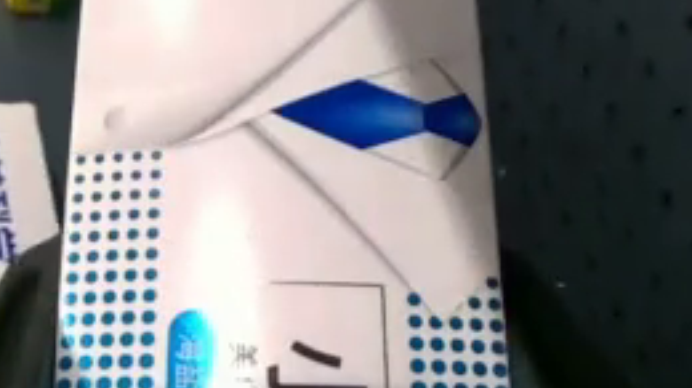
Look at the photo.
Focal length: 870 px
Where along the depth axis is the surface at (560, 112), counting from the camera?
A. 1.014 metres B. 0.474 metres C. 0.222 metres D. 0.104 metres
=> B. 0.474 metres
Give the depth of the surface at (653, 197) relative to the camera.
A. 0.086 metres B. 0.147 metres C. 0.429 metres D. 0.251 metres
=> C. 0.429 metres
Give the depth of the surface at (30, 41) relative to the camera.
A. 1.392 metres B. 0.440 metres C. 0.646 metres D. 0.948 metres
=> B. 0.440 metres
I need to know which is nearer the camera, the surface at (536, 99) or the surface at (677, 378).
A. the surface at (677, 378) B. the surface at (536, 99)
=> A. the surface at (677, 378)
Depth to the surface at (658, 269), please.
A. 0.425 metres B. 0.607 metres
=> A. 0.425 metres
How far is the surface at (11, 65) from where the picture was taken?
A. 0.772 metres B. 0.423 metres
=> B. 0.423 metres
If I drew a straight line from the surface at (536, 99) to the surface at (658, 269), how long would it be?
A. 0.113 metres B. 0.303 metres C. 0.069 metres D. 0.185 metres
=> A. 0.113 metres
